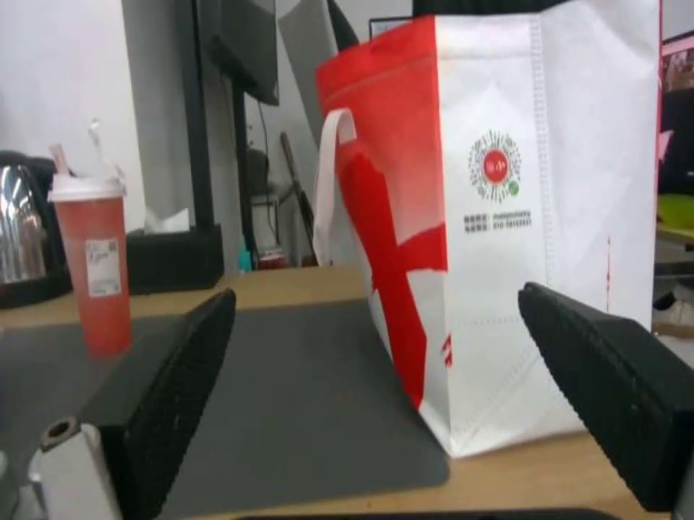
Input: Does the takeout bag at (507,217) lie beyond 10 cm of the camera? Yes or no?
Output: yes
Input: Which of pixel (561,35) or the red drink cup at (95,266) is the shorter distance from the camera? Tell me briefly.
Output: Closer: pixel (561,35)
Input: distance pixel (619,154) and the red drink cup at (95,266)
Answer in centimetres. Tell me briefly.
Output: 61 cm
